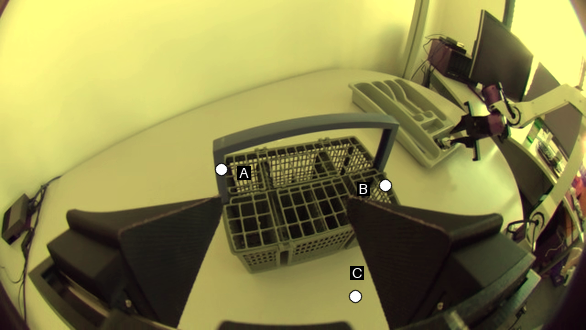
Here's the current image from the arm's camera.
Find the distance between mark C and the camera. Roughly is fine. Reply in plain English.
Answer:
10 inches or so.
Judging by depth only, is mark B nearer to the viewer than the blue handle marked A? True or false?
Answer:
false
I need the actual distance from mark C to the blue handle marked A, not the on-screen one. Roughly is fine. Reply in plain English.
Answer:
roughly 11 inches
